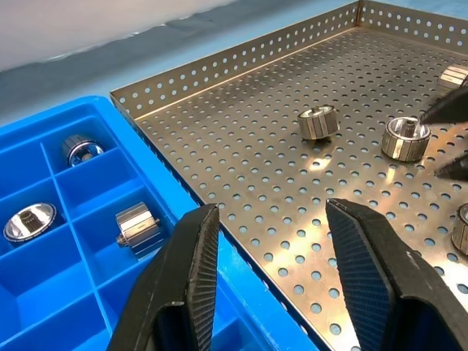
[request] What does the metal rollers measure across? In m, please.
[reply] Something like 0.035 meters.
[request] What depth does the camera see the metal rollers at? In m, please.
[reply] The metal rollers sits about 0.301 meters away.
